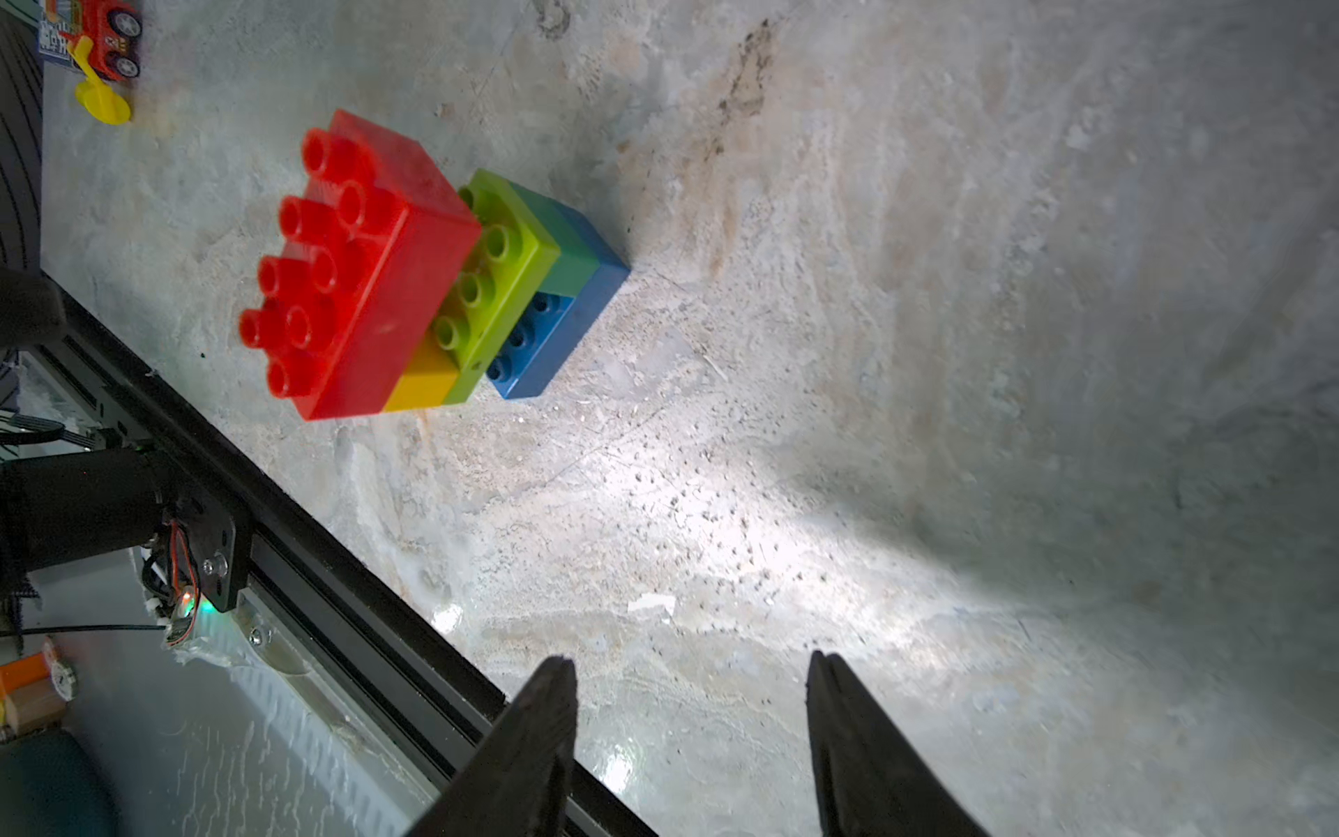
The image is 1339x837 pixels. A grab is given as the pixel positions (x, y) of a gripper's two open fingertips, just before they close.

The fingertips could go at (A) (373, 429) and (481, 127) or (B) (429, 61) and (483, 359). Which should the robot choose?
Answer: A

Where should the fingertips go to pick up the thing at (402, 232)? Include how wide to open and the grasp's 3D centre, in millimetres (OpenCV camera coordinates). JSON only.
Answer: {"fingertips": [[412, 448], [441, 100]], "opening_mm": 88, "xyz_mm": [-70, -33, 130]}

